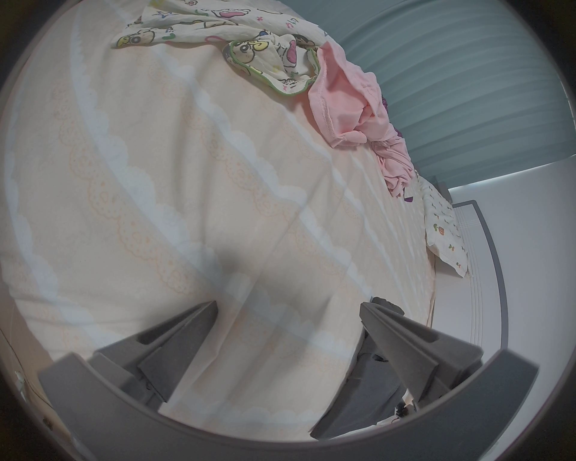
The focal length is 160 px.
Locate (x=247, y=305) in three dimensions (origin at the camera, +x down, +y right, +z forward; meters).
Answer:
(0.045, -0.024, 0.087)

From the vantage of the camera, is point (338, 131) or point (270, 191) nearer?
point (270, 191)

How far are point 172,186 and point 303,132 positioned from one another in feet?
0.443

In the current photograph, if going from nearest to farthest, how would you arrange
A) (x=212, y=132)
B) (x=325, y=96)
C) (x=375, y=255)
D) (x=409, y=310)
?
(x=212, y=132)
(x=325, y=96)
(x=375, y=255)
(x=409, y=310)

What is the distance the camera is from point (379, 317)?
0.226ft

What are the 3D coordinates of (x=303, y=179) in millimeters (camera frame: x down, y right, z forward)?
(-46, 14, 135)

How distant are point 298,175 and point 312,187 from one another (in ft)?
0.058

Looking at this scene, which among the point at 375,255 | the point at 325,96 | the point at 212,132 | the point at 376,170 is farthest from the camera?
the point at 376,170

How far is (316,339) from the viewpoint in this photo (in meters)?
0.114

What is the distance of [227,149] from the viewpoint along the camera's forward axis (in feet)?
0.312

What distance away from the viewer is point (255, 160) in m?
0.108

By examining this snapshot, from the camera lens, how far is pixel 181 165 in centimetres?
7.5

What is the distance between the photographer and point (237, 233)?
0.300 feet

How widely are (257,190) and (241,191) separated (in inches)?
0.47

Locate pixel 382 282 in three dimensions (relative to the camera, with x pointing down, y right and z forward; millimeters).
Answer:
(79, 145, 210)

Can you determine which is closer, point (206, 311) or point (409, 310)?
point (206, 311)

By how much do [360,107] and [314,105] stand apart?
0.216 ft

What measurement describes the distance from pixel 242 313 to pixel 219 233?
0.049 m

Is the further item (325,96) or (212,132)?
(325,96)

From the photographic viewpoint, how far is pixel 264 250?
0.101 meters

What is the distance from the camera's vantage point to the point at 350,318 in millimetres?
147

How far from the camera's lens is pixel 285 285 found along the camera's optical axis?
106 millimetres

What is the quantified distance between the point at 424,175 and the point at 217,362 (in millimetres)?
1935
